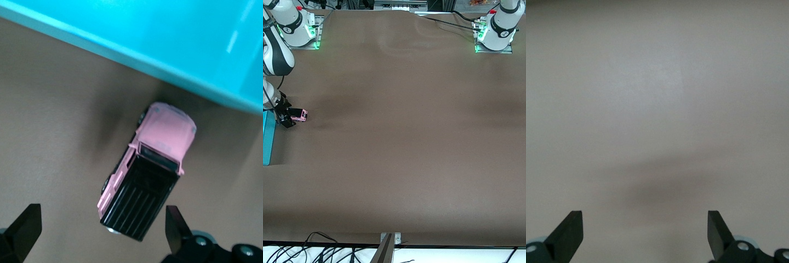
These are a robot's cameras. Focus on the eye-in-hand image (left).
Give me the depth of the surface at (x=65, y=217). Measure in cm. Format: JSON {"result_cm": 23}
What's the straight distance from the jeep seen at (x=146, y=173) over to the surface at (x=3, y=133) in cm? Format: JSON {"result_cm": 15}
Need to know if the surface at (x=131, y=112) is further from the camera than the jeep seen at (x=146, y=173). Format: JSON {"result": true}
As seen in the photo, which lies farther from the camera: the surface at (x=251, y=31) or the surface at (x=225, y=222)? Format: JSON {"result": "surface at (x=225, y=222)"}
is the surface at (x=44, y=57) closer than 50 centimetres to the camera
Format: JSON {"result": true}
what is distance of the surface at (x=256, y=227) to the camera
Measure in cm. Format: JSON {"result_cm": 25}
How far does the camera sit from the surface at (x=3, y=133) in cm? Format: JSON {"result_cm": 21}
